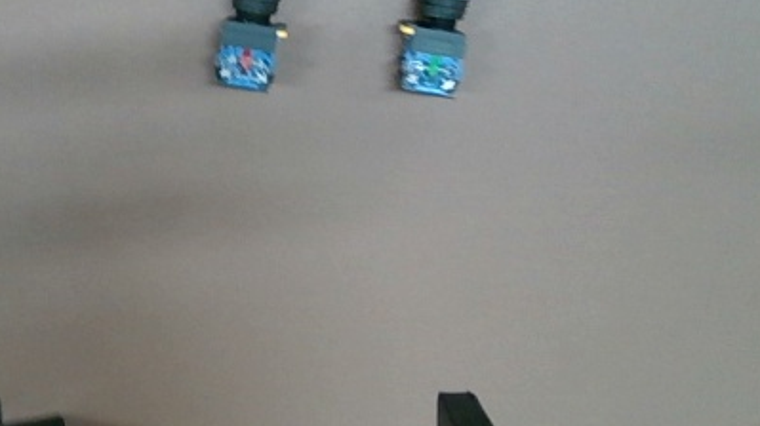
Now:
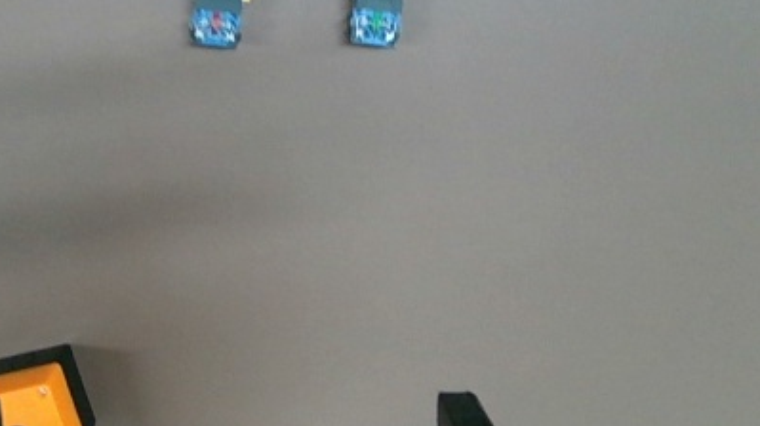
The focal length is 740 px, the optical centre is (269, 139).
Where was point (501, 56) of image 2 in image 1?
[574, 110]
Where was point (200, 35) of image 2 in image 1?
[227, 74]
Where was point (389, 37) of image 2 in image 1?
[447, 84]
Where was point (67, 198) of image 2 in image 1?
[66, 251]
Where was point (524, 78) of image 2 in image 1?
[599, 137]
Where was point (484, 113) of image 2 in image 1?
[551, 174]
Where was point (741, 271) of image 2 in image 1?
out of view
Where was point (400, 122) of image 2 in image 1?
[453, 181]
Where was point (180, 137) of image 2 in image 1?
[197, 188]
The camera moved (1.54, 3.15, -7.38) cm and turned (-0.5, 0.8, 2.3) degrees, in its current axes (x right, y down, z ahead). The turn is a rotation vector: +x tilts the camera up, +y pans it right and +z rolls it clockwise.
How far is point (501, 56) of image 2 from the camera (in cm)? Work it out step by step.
Match in image 1: (574, 110)
Lens distortion: small
Without the rotation = (574, 110) rotated by (0.5, -0.8, -2.3) degrees = (561, 92)
Shift in x = 561 − 501 = 60 px
Pixels from centre = 561 − 269 = 292 px
Depth = (focal length × move right − pixels from centre × move ahead) ÷ shift = (740 × 1.54 − 292 × (-7.38)) ÷ 60 = (1139.6 − (-2154.96)) ÷ 60 = 3294.56 ÷ 60 = 54.9 cm
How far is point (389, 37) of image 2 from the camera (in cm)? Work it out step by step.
Match in image 1: (447, 84)
Lens distortion: small
Without the rotation = (447, 84) rotated by (0.5, -0.8, -2.3) degrees = (434, 71)
Shift in x = 434 − 389 = 45 px
Pixels from centre = 434 − 269 = 165 px
Depth = (focal length × move right − pixels from centre × move ahead) ÷ shift = (740 × 1.54 − 165 × (-7.38)) ÷ 45 = (1139.6 − (-1217.7)) ÷ 45 = 2357.3 ÷ 45 = 52.4 cm
